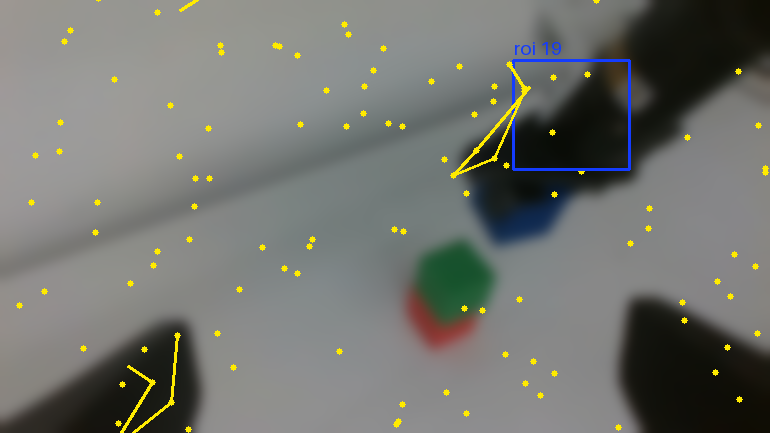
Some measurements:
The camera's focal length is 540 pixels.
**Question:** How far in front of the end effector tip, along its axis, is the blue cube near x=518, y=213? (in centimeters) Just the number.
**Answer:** 23.7

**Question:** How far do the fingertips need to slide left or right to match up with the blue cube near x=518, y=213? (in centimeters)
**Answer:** right by 8.5

